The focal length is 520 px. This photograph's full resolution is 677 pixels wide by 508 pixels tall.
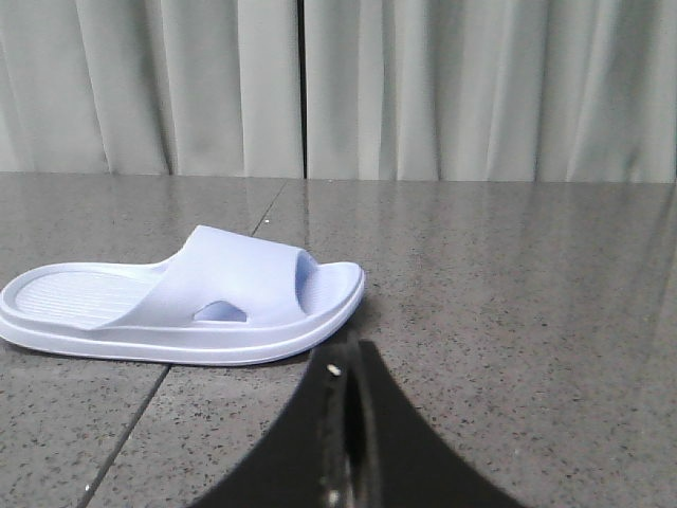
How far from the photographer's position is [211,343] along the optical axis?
305 millimetres

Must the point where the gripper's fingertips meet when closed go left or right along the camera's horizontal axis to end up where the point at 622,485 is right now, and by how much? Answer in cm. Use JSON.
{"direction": "right", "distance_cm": 12.0}

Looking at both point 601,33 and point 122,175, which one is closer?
point 601,33

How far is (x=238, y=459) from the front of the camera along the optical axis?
0.239 m

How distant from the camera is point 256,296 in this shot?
31.3cm

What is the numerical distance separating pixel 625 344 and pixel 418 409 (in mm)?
153

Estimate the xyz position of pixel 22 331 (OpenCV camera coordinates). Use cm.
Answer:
(-18.7, 5.4, 31.4)

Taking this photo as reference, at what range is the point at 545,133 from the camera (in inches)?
28.02

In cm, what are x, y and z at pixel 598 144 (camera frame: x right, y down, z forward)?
(35.4, -13.1, 70.7)

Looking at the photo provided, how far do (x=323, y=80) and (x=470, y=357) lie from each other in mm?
486

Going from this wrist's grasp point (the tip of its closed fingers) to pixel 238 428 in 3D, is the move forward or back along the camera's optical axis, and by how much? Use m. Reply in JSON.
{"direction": "forward", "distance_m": 0.142}

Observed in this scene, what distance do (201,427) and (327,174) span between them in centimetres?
53.0

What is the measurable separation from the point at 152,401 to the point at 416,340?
0.161m

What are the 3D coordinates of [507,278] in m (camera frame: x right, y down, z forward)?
(0.140, 0.030, 0.426)

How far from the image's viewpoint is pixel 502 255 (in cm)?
47.3

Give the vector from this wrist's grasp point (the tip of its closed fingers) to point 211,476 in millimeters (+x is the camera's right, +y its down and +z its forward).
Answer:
(-57, 71, 114)

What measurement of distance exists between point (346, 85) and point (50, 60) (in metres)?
0.410

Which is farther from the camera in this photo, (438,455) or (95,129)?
(95,129)

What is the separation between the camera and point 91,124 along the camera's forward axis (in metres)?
0.754

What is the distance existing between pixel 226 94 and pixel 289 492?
2.408 feet

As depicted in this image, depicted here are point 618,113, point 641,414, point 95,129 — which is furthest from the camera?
point 95,129

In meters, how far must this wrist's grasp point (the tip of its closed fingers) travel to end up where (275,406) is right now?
0.170

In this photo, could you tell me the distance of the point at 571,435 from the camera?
0.834 ft

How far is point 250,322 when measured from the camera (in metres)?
0.307

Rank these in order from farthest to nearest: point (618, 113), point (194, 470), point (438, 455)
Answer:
point (618, 113)
point (194, 470)
point (438, 455)

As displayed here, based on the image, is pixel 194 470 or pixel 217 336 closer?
pixel 194 470

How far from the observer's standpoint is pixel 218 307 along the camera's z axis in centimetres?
30.8
